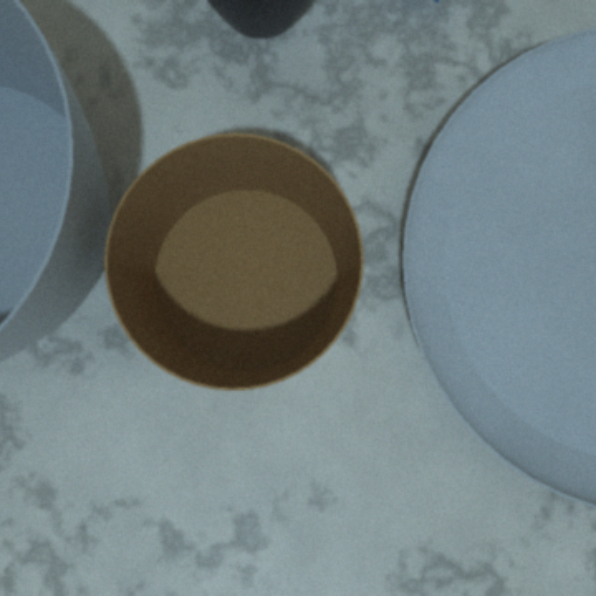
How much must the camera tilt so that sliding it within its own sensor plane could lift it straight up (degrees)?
85
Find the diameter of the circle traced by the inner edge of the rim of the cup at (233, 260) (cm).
9
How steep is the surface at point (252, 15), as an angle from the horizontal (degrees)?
80
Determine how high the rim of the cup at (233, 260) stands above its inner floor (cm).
7
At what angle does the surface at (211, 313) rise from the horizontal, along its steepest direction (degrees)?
0
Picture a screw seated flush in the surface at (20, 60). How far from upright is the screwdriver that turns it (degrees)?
80
